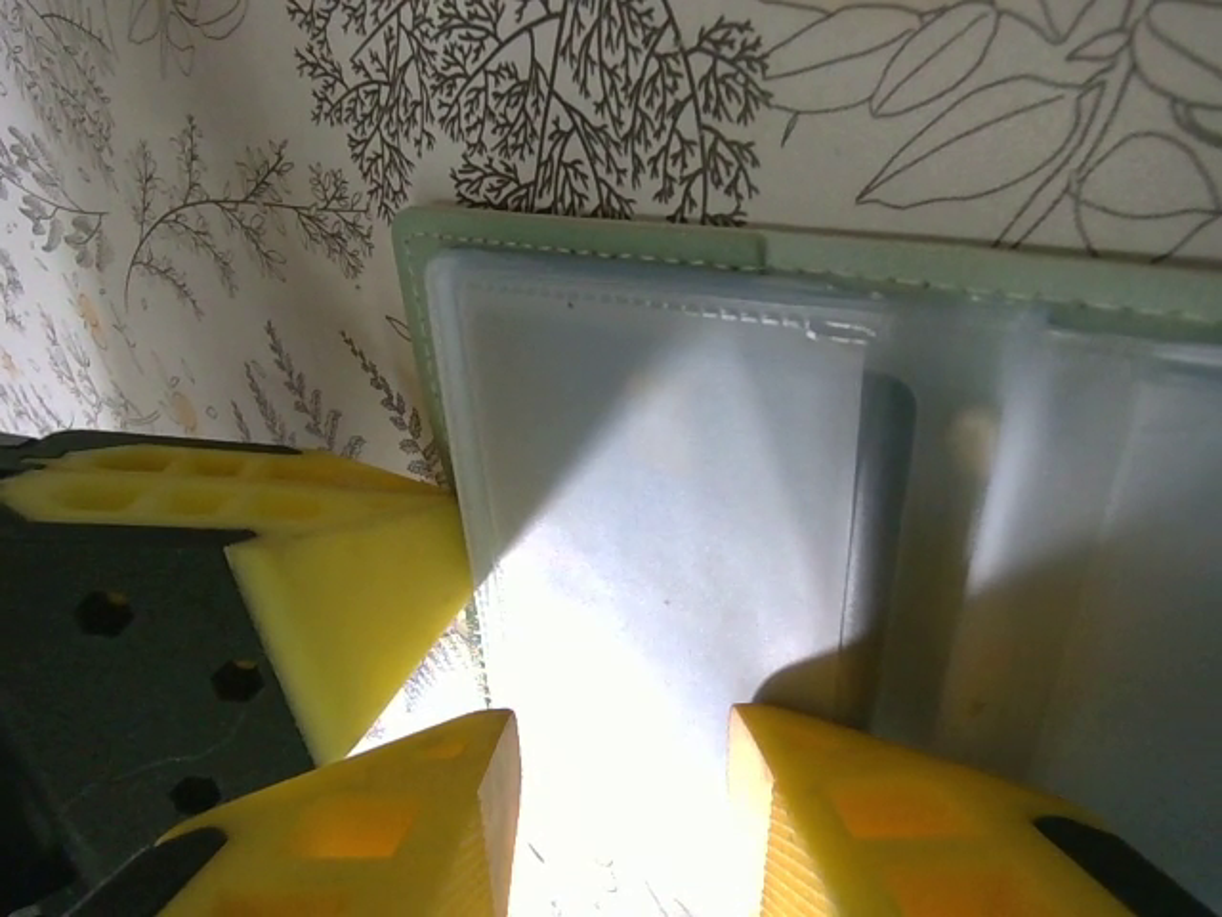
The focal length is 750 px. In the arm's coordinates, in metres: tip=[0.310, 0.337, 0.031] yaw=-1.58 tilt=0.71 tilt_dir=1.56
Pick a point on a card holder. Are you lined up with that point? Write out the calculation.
Card holder: at (631, 459)
Spot straight below the gripper: (686, 686)
Gap right in the image ≈ -0.007 m
Gap up in the image ≈ 0.033 m
Image right, in the arm's axes = (cos(yaw), sin(yaw)) = (cos(-1.58), sin(-1.58)) = (-0.009, -1.000)
Image up, in the arm's axes = (-sin(yaw), cos(yaw)) = (1.000, -0.009)
Move = gap right × image right + gap up × image up = -0.007 × (-0.009, -1.000) + 0.033 × (1.000, -0.009) = (0.033, 0.007) m
New position = tip + move = (0.310, 0.337) + (0.033, 0.007) = (0.343, 0.344) m
Distance to move = √(0.033² + 0.007²) = 0.034 m
Lined up (within 0.02 m)? 0.034 ≥ 0.02, so no
